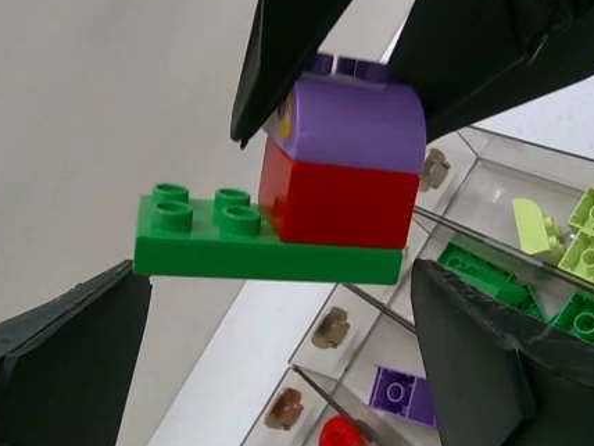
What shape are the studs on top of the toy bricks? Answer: Round, like short cylinders
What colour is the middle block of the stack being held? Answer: Red
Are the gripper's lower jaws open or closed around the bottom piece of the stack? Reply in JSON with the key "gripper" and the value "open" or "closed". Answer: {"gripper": "closed"}
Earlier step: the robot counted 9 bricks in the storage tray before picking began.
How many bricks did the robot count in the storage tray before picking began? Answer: 9 bricks
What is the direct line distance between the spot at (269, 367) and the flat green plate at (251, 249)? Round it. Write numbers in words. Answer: Forty-four centimetres.
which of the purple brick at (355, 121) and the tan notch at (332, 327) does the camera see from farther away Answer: The tan notch.
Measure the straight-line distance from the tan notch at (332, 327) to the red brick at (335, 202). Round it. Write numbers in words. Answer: Thirty-four centimetres.
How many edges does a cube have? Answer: Twelve
